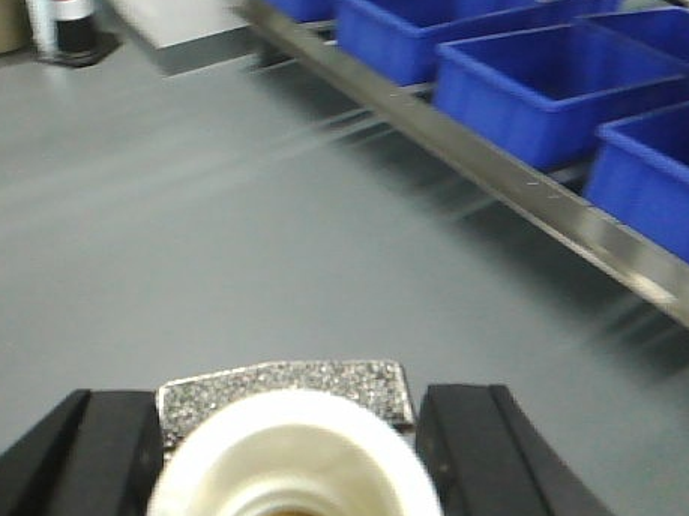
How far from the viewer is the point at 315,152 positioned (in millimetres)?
2265

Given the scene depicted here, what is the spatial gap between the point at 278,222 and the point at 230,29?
3.294 feet

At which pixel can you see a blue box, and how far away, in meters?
(557, 86), 2.005 meters

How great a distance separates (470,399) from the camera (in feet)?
0.519

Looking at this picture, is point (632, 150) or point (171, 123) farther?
point (171, 123)

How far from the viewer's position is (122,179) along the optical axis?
2121 mm

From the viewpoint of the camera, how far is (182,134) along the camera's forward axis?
91.21 inches

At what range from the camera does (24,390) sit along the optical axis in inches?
60.61

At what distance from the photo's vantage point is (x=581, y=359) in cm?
169.1

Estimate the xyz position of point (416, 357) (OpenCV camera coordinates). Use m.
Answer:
(0.157, 0.219, 1.661)

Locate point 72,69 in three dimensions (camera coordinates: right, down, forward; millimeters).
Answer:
(-1000, -695, 2626)

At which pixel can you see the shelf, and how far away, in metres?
[521, 192], 1.620 metres

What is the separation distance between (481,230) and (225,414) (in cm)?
183.3

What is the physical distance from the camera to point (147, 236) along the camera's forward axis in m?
1.935

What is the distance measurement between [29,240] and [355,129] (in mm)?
1054

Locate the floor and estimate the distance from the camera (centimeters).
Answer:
[188,240], 192.5 centimeters

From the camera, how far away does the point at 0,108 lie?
2.403 meters

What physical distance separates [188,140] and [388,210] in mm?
702

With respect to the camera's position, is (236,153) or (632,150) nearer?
(632,150)

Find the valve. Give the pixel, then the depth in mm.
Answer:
(291,489), 298 mm

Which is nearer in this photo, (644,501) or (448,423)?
(448,423)
